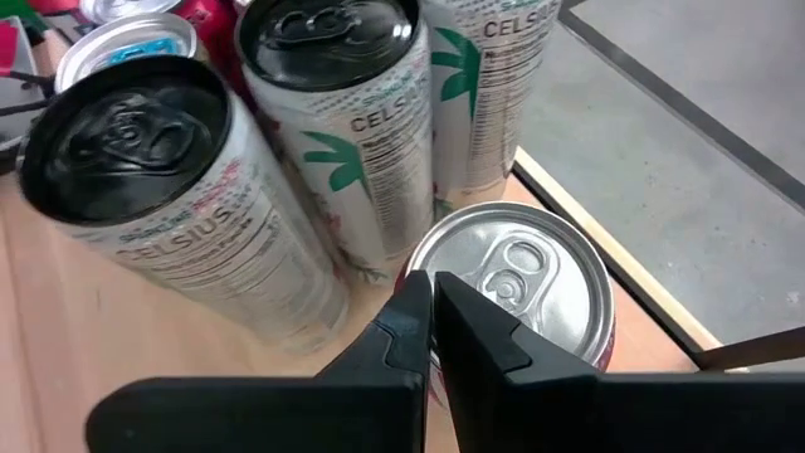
Planning a pinch grasp on the can at (149, 171): how wide is it? (Unit: inches)
2.2 inches
Length of the can at (149, 171)? (Unit: inches)
4.0 inches
